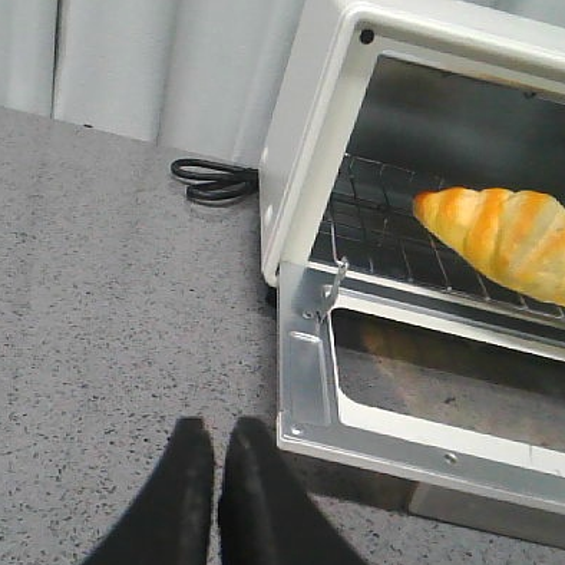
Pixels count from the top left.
Operator: How far laterally do the gripper fingers have to travel to be aligned with the bread @ <519, 238>?
(A) right by 17.5 centimetres (B) left by 17.5 centimetres
Robot: (A) right by 17.5 centimetres
Operator: How far forward along the gripper's axis does the bread @ <519, 238> sit relative to the gripper's fingertips?
(A) 28.8 centimetres (B) 10.7 centimetres (C) 17.6 centimetres (D) 47.3 centimetres
Robot: (A) 28.8 centimetres
Operator: Quick one: lateral offset from the jaws to the oven @ <524, 412>?
(A) left by 19.2 centimetres (B) right by 19.2 centimetres
Robot: (B) right by 19.2 centimetres
Operator: Is the gripper going to be short of the oven @ <524, 412> even after moving 50 centimetres in the direction it points?
(A) Yes (B) No
Robot: (B) No
